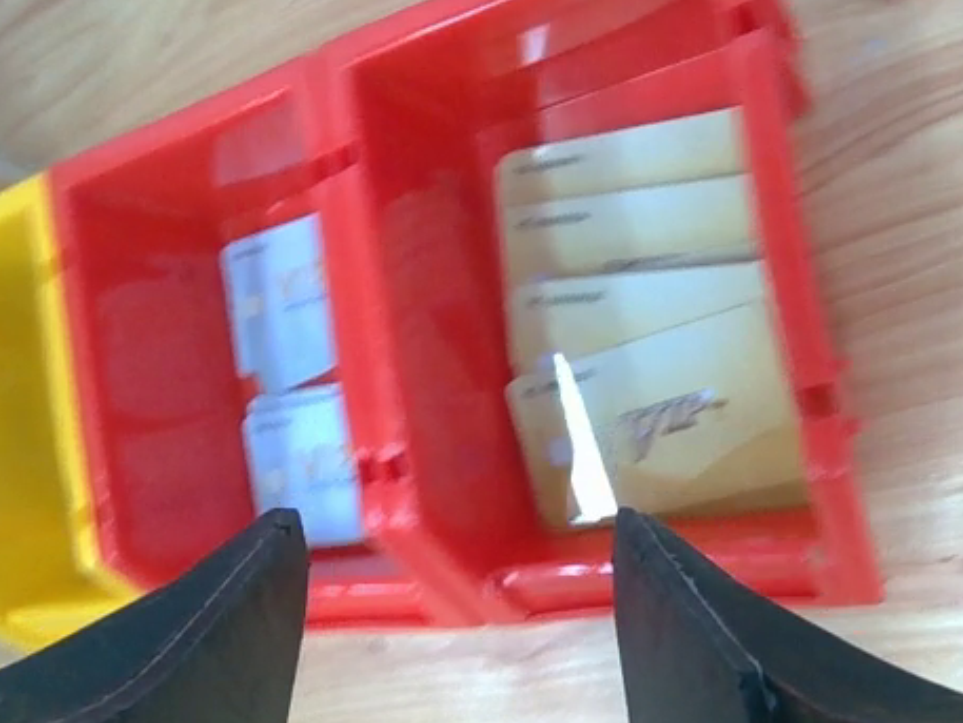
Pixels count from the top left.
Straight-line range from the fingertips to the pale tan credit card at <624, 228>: 17.3 centimeters.
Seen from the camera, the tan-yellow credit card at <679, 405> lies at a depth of 28.0 centimeters.
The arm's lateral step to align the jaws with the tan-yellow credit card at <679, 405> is 7.5 centimeters right.
